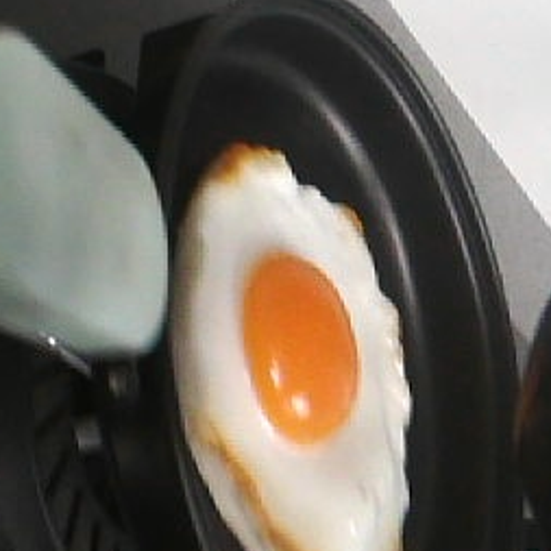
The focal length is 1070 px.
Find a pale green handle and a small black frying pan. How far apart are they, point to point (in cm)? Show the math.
Pale green handle: at (22, 199), depth ≈ 11.9 cm
Small black frying pan: at (288, 70), depth ≈ 27.1 cm
Difference across the image ≈ 5.3 cm
Depth difference = 27.1 - 11.9 = 15.2 cm
Distance = √(difference across the image² + depth difference²) = √(5.3² + 15.2²) = 16.1 cm
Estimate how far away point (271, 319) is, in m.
0.235
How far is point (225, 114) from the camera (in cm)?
25.2
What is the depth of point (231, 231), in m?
0.236
